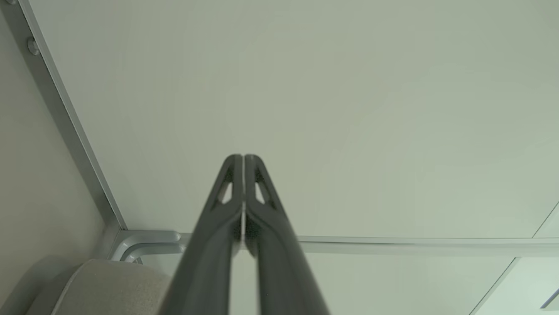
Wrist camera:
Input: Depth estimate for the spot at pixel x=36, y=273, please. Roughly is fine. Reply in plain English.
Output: Looks like 58cm.
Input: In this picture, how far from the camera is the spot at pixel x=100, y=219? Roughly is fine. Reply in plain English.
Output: Depth: 83cm.
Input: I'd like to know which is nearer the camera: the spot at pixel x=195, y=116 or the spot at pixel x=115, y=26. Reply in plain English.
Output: The spot at pixel x=115, y=26 is closer.
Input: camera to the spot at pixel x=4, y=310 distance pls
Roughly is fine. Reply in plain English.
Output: About 50cm from the camera.
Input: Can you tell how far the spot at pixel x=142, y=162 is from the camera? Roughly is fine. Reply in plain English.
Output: 69cm from the camera.
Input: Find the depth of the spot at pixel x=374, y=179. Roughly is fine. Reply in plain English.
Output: Maybe 73cm.
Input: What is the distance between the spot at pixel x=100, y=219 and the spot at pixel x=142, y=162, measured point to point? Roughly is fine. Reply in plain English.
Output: Roughly 29cm.
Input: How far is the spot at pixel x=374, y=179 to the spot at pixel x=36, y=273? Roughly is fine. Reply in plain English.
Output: About 77cm apart.
